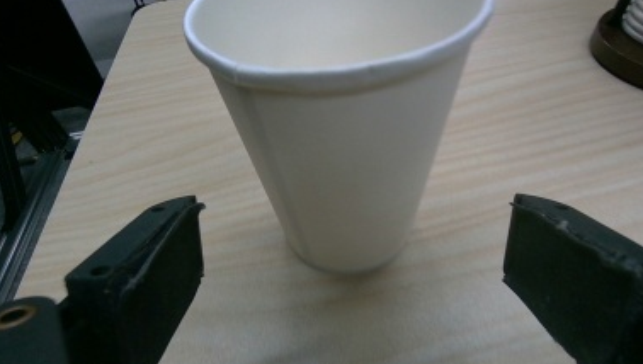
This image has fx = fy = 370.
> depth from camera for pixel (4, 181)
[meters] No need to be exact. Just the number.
1.06
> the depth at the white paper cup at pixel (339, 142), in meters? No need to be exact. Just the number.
0.08
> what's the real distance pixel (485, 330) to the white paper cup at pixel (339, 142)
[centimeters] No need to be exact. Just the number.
8
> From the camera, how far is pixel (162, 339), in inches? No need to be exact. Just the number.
3
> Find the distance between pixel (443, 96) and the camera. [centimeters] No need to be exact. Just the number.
9
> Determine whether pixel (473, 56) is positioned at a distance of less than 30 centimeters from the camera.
Yes
